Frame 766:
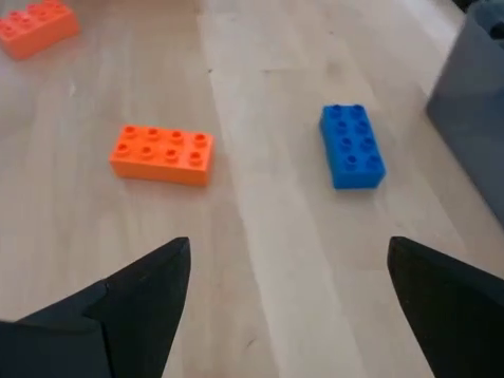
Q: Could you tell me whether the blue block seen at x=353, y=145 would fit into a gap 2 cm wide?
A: No.
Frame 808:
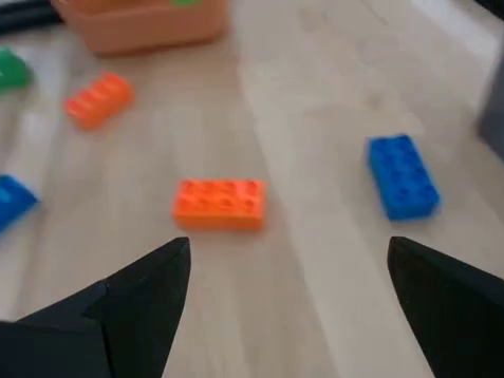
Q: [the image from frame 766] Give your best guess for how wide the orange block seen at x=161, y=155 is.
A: About 3.5 cm.
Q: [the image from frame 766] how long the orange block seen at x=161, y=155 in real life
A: About 6.4 cm.
